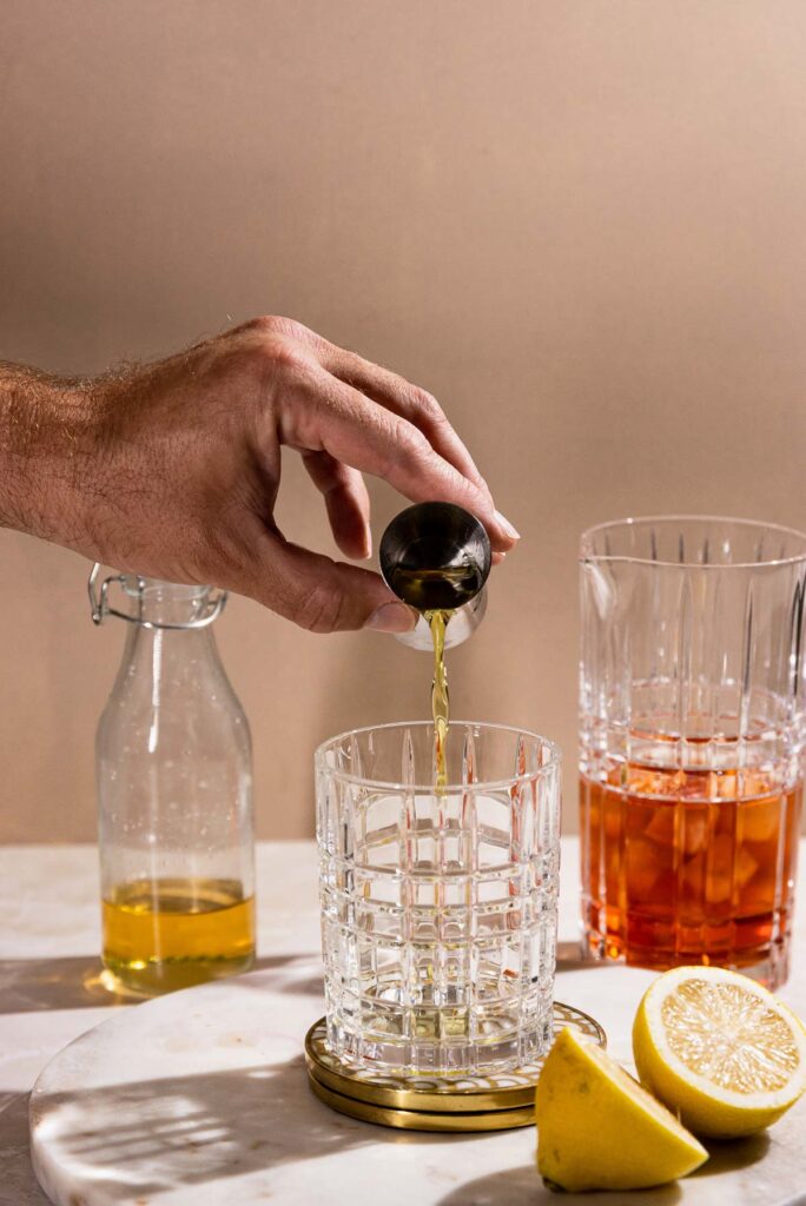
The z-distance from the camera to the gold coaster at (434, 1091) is 76 centimetres.
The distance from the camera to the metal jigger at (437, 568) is 75 centimetres.
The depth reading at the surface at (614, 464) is 109 centimetres.
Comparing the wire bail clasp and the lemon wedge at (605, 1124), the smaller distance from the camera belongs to the lemon wedge.
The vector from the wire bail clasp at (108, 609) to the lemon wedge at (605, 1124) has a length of 32 centimetres.
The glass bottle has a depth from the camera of 92 centimetres.
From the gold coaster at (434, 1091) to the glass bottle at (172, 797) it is 21 centimetres.
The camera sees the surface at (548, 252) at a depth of 107 centimetres.
